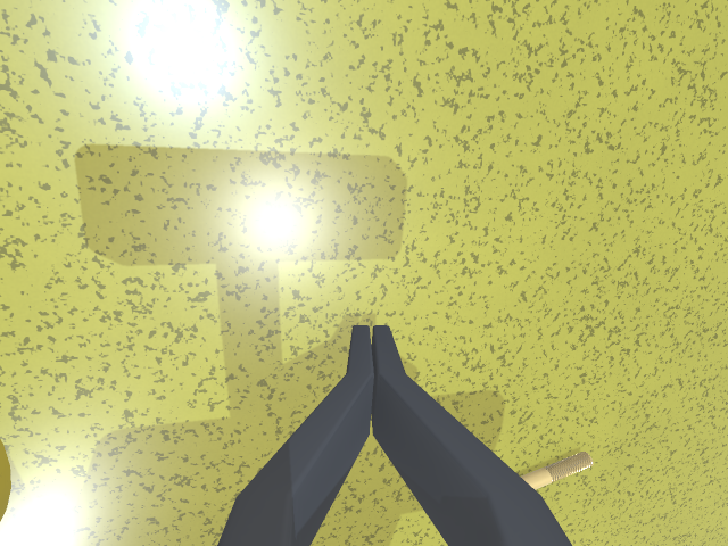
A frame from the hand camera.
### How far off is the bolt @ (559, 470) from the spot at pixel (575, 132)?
Around 12.6 cm, point to point.

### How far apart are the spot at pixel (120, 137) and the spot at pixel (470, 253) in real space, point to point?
Estimated: 9.7 cm.

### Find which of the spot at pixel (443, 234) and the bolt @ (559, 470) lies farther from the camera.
Looks like the bolt @ (559, 470).

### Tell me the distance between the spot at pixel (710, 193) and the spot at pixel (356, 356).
14.1 cm or so.

